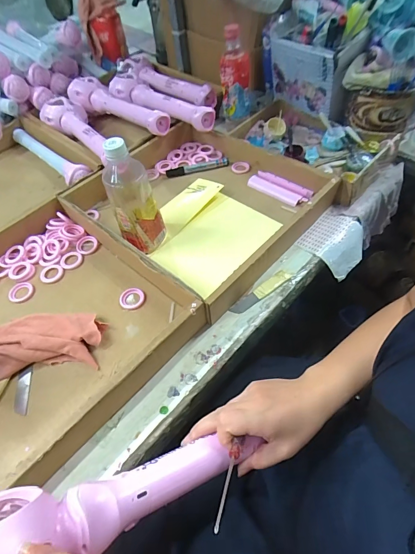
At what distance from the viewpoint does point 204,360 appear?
1.470 ft

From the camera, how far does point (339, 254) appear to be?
0.56 meters

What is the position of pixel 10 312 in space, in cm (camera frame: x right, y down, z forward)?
(-30.9, 5.6, 51.9)

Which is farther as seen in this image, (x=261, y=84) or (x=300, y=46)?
(x=261, y=84)

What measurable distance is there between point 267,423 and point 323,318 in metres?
0.78

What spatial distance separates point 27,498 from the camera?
0.837ft

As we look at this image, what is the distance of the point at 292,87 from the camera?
0.75 m

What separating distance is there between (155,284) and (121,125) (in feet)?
1.62

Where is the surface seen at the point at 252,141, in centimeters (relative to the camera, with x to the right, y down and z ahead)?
(9.9, -29.8, 73.0)

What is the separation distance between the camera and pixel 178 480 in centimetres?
29.7

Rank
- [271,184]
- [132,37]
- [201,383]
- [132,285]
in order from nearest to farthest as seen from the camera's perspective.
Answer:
[201,383], [132,285], [271,184], [132,37]

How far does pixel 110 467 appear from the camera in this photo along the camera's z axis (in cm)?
37.4

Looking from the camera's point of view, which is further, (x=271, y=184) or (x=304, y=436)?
(x=271, y=184)

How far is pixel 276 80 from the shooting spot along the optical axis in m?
0.77

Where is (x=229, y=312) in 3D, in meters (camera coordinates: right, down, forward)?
(0.033, 0.053, 0.492)

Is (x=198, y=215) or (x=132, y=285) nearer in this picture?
(x=132, y=285)

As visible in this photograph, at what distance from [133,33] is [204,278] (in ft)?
3.79

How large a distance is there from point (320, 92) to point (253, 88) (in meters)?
0.16

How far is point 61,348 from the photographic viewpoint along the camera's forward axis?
444 millimetres

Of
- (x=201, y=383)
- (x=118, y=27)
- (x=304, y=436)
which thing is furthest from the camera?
(x=118, y=27)

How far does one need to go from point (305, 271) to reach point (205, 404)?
0.835 ft

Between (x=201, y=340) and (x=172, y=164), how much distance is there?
1.380ft

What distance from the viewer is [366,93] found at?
2.137ft
